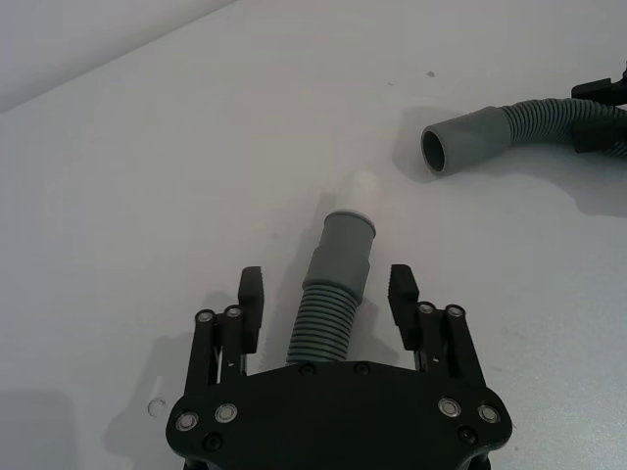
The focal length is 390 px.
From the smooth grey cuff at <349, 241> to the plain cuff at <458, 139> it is 3.3 inches.
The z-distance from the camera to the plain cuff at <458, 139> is 7.7 inches.
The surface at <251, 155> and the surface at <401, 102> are 4.1 inches apart.
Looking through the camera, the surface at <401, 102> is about 9.6 inches away.
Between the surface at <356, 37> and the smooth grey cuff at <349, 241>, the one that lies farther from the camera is the surface at <356, 37>.
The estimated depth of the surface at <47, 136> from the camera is 9.2 inches.
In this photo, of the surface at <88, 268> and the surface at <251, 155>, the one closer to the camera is the surface at <88, 268>.
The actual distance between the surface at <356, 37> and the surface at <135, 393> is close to 10.3 inches.
